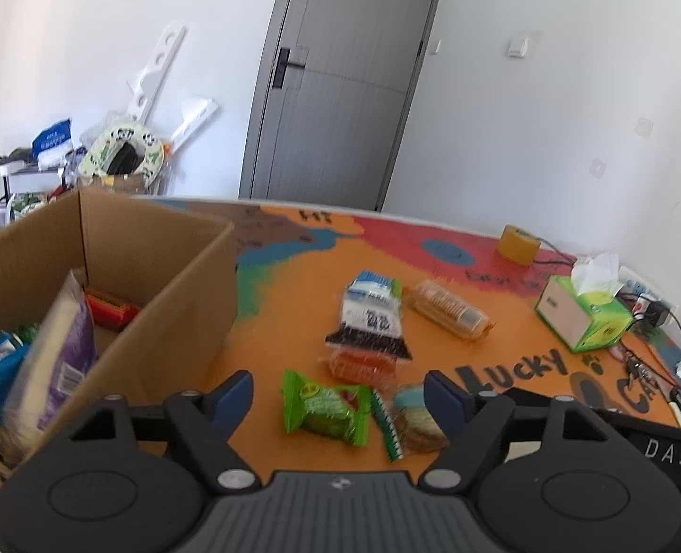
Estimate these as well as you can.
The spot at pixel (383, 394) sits 25.2 cm from the camera.
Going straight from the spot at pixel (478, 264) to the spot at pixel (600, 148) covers 64.9 cm.
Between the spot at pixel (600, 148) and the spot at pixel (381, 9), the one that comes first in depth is the spot at pixel (600, 148).
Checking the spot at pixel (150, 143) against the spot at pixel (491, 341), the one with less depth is the spot at pixel (491, 341).
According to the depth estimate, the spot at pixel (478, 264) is 53.6 cm from the camera.
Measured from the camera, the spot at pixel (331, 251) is 45.1 cm away.
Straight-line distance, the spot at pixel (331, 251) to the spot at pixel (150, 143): 133.0 cm.
